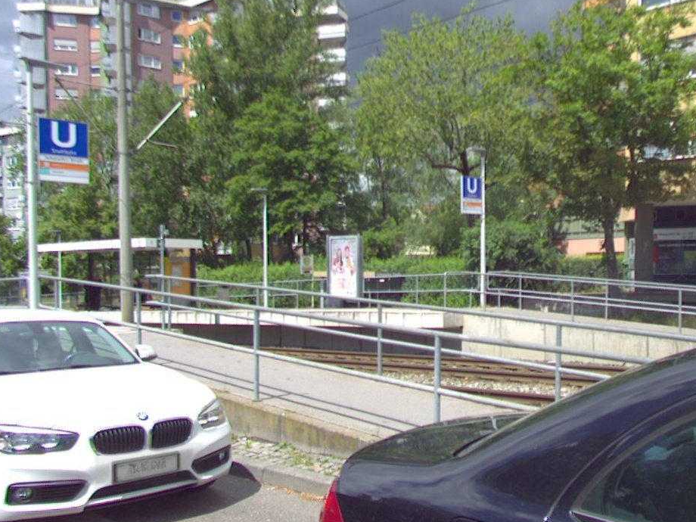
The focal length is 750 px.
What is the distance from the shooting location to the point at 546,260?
29.9 metres

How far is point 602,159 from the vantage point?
75.8 feet

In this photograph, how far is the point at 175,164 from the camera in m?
54.2

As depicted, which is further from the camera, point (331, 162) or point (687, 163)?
point (331, 162)

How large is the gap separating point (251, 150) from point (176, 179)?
606 centimetres

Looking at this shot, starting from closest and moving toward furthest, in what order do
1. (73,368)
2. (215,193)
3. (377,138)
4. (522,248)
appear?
1. (73,368)
2. (522,248)
3. (377,138)
4. (215,193)

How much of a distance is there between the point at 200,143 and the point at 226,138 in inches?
201

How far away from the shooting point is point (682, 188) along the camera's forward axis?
26321mm

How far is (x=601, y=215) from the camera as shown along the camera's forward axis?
25.4m

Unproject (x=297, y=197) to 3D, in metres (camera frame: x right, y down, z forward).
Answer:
(-3.19, -4.07, 50.53)

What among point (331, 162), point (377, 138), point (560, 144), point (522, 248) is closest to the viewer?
point (560, 144)

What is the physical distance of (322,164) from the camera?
55.8 meters

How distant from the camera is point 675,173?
24.8 m

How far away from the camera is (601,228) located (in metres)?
26.7

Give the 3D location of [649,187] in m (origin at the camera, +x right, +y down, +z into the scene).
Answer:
(10.25, -2.46, 24.81)

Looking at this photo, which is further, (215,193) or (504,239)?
(215,193)

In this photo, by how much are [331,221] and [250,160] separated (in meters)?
6.65

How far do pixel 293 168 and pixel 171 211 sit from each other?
10.9 metres

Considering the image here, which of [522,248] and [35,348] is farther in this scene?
[522,248]

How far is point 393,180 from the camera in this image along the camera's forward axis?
65668mm

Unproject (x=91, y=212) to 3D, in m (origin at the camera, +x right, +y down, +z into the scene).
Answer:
(-18.80, -3.46, 58.77)

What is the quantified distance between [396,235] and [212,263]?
14034 mm

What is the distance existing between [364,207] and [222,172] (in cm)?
1324
